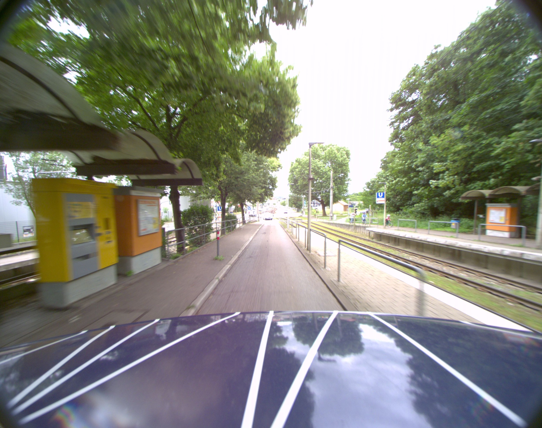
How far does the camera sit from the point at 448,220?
1741 cm

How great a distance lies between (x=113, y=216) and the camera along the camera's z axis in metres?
4.04

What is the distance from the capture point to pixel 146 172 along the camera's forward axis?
143 inches

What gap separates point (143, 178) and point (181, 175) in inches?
50.5

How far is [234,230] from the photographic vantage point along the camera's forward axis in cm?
1747

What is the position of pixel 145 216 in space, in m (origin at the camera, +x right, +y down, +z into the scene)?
(-3.07, 0.00, 4.60)

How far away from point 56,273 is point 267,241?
900cm

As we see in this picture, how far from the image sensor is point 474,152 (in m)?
12.7

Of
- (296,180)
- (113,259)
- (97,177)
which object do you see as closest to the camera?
(97,177)

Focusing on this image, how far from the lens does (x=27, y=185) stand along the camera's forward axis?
61.6 ft

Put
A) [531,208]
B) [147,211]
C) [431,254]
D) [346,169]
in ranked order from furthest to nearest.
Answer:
[346,169]
[531,208]
[431,254]
[147,211]

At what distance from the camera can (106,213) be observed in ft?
11.9

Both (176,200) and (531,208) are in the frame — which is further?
(531,208)

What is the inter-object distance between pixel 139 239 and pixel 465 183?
23.3m

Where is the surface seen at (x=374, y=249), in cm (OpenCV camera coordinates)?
(769, 248, 1432)

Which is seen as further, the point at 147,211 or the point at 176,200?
the point at 176,200

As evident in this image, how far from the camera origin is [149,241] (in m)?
4.82

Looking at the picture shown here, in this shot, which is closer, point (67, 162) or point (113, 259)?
point (67, 162)

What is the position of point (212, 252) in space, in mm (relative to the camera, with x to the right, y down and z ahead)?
(-2464, 1493, 7865)

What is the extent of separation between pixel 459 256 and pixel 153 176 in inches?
548

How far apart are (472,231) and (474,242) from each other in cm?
367

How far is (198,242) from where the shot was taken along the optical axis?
31.1 feet

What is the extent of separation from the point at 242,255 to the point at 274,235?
8284 mm
